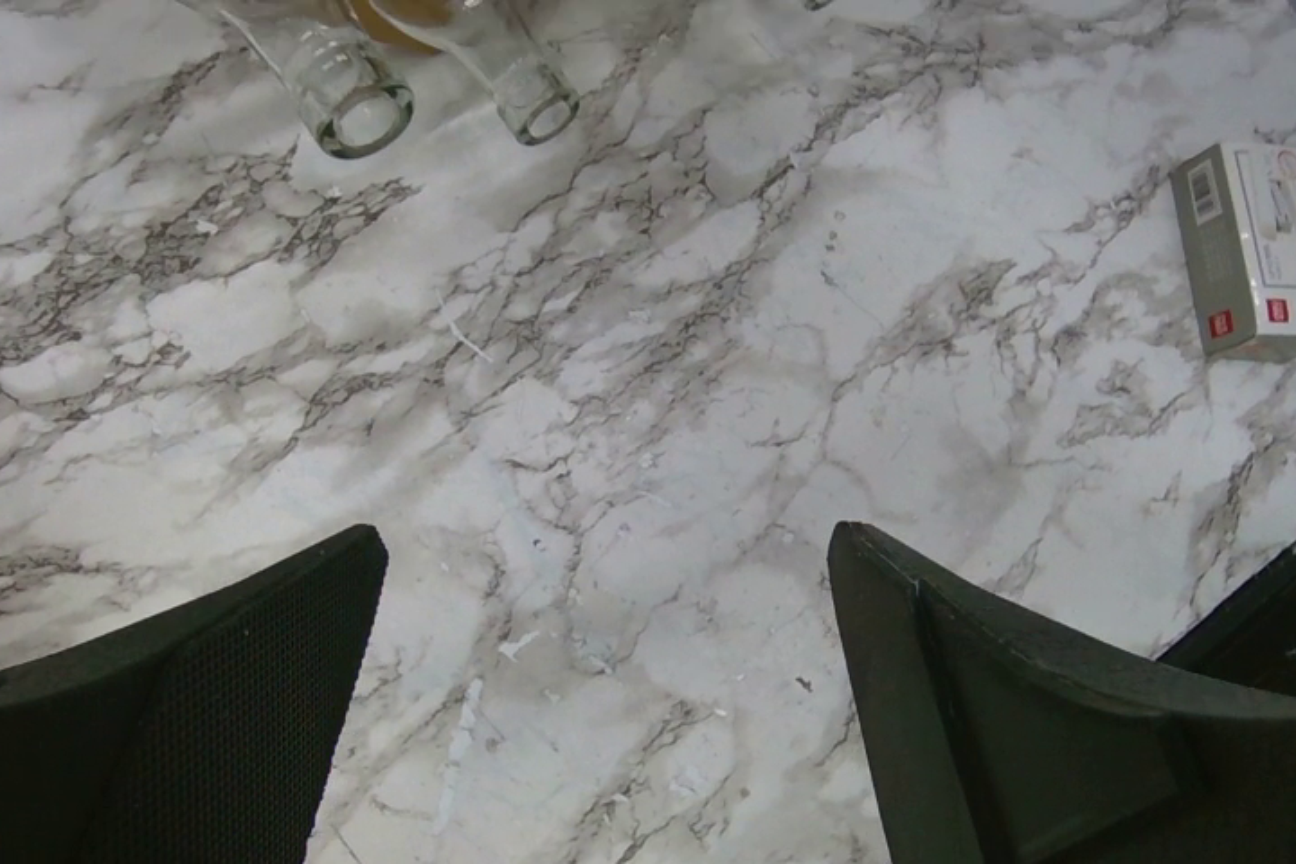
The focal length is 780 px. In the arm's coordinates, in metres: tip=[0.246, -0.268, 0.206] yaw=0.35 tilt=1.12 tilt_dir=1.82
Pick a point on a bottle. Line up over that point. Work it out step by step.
Bottle: pixel (504, 44)
Spot straight below the gripper: (530, 590)
Offset right in the picture ≈ -0.023 m
Offset up in the picture ≈ 0.202 m
Picture right, in the arm's axes = (cos(yaw), sin(yaw)) = (cos(0.35), sin(0.35)) = (0.939, 0.343)
Picture up, in the arm's axes = (-sin(yaw), cos(yaw)) = (-0.343, 0.939)
Move = offset right × picture right + offset up × picture up = -0.023 × (0.939, 0.343) + 0.202 × (-0.343, 0.939) = (-0.091, 0.182) m
Goal = tip + move = (0.246, -0.268) + (-0.091, 0.182) = (0.155, -0.086) m
Length of the move = √((-0.091)² + 0.182²) = 0.203 m
Lined up to begin with (within 0.02 m)? 0.203 ≥ 0.02, so no
